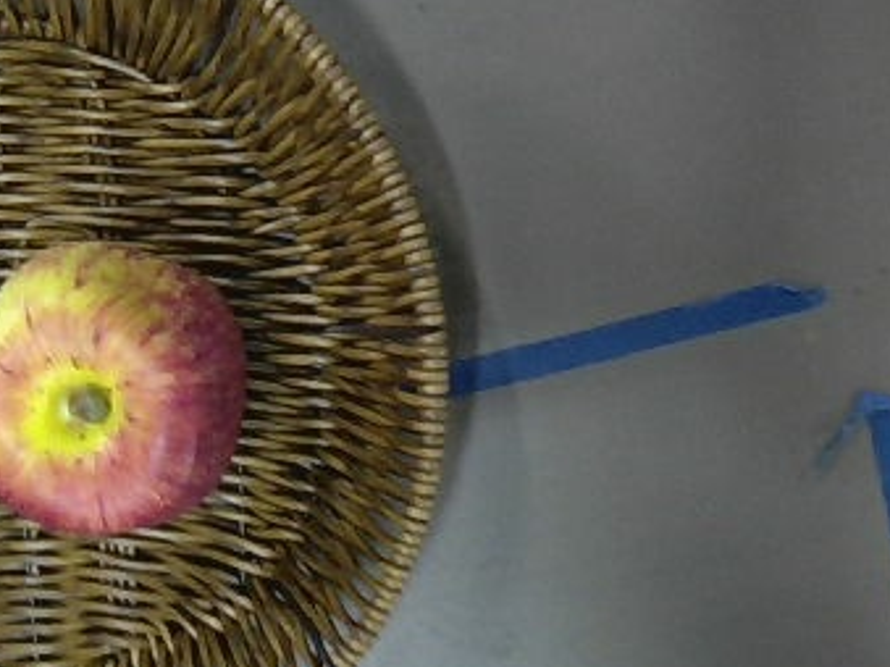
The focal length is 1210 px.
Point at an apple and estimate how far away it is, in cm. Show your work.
Position in the image: (108, 371)
Opposite edges: (90, 535), (125, 245)
Apparent size = sqrt((125 - 90)^2 + (535 - 245)^2) = 292 px
Physical size: about 6.9 cm
Depth = focal length * physical size / apparent size = 1210 * 6.9 / 292 = 28.6 cm
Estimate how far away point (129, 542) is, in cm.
34.6
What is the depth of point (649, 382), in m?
0.340
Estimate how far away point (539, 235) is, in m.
0.336
